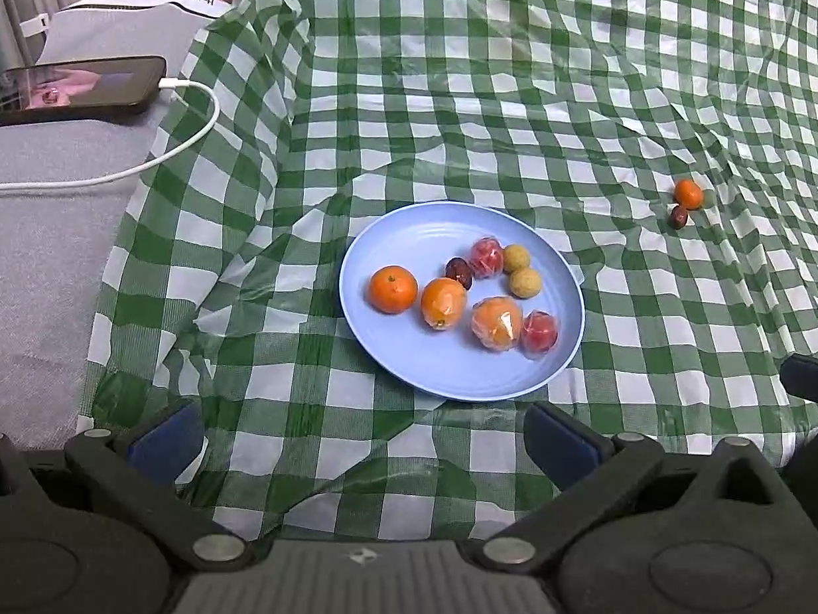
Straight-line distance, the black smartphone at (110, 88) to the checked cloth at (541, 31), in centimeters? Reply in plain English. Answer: In the real scene, the black smartphone at (110, 88) and the checked cloth at (541, 31) are separated by 56.0 centimeters, point to point.
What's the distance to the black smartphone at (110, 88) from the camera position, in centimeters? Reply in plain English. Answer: The distance from the camera to the black smartphone at (110, 88) is 30.4 centimeters.
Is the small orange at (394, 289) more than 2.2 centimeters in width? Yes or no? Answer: yes
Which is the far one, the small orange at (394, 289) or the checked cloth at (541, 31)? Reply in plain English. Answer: Given the small orange at (394, 289) and the checked cloth at (541, 31), the farther one from the lens is the checked cloth.
